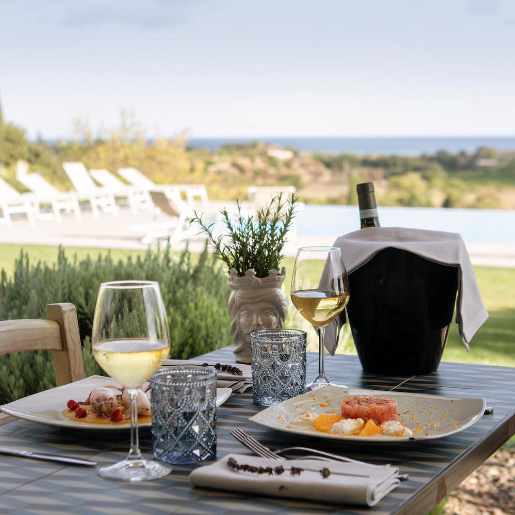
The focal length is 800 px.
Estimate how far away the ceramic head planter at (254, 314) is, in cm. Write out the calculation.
Opposite edges: (248, 270), (251, 363)
Actual span ≈ 16.6 cm
Span in the image = √((251 - 248)² + (363 - 270)²) = 93 px
Distance from the camera = focal length · actual span / span in the image = 800 · 16.6 / 93 = 142.8 cm
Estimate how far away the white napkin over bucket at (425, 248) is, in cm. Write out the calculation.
Opposite edges: (343, 234), (484, 322)
Actual span ≈ 28.0 cm
Span in the image = √((484 - 343)² + (322 - 234)²) = 166 px
Distance from the camera = focal length · actual span / span in the image = 800 · 28.0 / 166 = 134.9 cm
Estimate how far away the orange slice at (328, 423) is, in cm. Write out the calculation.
Opposite edges: (315, 419), (342, 419)
Actual span ≈ 3.4 cm
Span in the image = 342 - 315 = 27 px
Distance from the camera = focal length · actual span / span in the image = 800 · 3.4 / 27 = 100.7 cm
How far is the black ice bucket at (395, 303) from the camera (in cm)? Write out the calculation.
Opposite edges: (403, 249), (403, 376)
Actual span ≈ 21.7 cm
Span in the image = 376 - 249 = 127 px
Distance from the camera = focal length · actual span / span in the image = 800 · 21.7 / 127 = 136.7 cm
